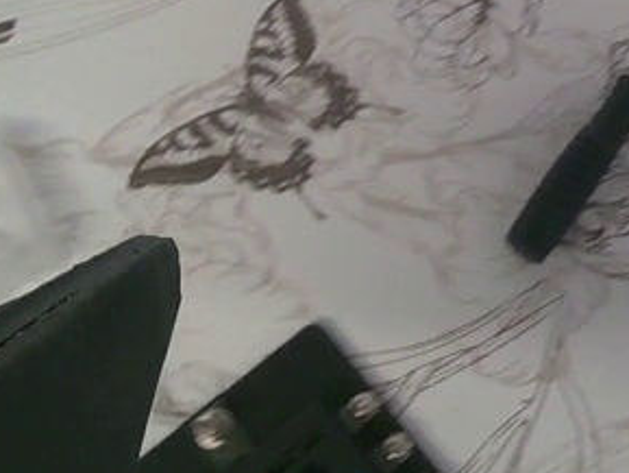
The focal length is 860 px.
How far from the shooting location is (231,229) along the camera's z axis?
0.935 ft

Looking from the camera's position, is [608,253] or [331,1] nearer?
[608,253]

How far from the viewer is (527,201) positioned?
10.84 inches

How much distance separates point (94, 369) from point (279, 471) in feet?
0.427

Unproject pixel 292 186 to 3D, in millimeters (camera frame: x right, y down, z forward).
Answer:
(-7, -17, 287)

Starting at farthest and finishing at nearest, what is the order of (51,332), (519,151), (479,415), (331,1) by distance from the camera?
(331,1) → (519,151) → (479,415) → (51,332)

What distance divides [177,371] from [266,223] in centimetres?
5.3

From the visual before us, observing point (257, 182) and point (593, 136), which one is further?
point (257, 182)

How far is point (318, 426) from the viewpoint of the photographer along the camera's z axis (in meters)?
0.243

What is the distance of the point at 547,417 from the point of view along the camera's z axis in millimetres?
253

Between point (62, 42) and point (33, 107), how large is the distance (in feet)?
0.089

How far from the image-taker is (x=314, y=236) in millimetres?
281

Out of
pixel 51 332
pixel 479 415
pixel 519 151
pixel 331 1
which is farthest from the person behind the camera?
pixel 331 1

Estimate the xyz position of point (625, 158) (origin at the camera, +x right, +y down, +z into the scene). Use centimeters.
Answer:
(10.5, -2.6, 27.6)

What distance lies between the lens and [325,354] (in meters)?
0.265

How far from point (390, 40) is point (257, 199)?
75mm

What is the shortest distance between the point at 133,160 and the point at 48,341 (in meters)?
0.198

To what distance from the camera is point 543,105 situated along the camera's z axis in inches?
11.27

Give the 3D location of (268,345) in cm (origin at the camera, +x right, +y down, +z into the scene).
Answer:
(-1.3, 3.3, 27.1)

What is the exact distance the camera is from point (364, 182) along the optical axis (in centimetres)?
28.5

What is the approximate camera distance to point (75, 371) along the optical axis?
113 millimetres

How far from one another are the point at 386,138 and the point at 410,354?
0.073 m

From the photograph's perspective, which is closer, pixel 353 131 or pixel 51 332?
pixel 51 332
